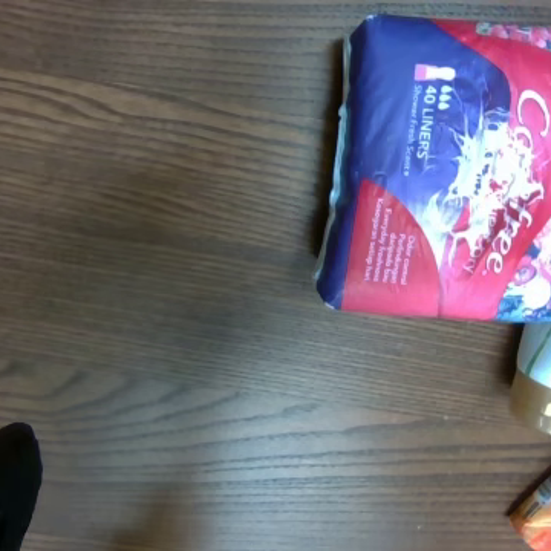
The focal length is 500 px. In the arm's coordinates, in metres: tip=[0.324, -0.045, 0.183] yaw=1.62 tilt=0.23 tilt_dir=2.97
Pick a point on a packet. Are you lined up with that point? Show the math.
Packet: at (484, 107)
Going straight down, the gripper lands at: (271, 257)
Gap right in the image ≈ 0.089 m
Gap up in the image ≈ 0.076 m
Image right, in the arm's axes = (cos(yaw), sin(yaw)) = (cos(1.62), sin(1.62)) = (-0.049, 0.999)
Image up, in the arm's axes = (-sin(yaw), cos(yaw)) = (-0.999, -0.049)
Move = gap right × image right + gap up × image up = 0.089 × (-0.049, 0.999) + 0.076 × (-0.999, -0.049) = (-0.080, 0.085) m
Target = tip + move = (0.324, -0.045) + (-0.080, 0.085) = (0.244, 0.040) m
Length of the move = √((-0.080)² + 0.085²) = 0.117 m
Lined up (within 0.02 m)? 0.117 ≥ 0.02, so no
